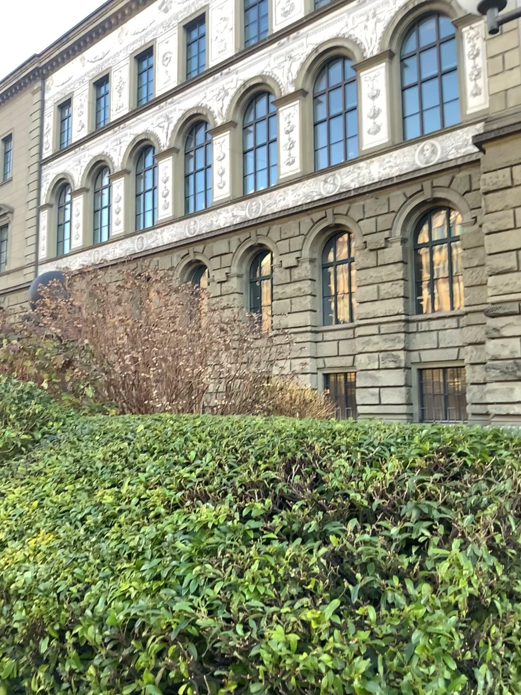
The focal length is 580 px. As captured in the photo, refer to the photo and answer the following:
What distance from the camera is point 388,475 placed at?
2777 millimetres

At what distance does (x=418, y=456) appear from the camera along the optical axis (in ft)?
9.83

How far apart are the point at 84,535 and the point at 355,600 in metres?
1.74

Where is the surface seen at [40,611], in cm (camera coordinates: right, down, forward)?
(-107, 133, 282)

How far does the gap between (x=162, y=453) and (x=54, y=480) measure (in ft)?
2.51

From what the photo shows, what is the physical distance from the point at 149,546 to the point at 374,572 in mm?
1205

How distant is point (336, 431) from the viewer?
370 cm

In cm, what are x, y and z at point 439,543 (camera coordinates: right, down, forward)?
(70, 79, 224)

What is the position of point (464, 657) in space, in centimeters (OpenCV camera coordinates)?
(67, 104, 189)

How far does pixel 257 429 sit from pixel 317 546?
5.27 feet

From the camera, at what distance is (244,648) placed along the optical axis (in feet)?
6.79

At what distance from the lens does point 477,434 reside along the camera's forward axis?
311 cm

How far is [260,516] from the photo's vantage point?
9.30ft

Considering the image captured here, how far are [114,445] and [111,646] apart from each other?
5.74 ft

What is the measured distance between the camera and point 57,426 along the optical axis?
16.1 feet

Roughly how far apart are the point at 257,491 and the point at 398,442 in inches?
33.2

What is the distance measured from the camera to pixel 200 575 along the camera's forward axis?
2.50 meters

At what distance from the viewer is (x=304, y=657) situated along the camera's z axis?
6.28 feet
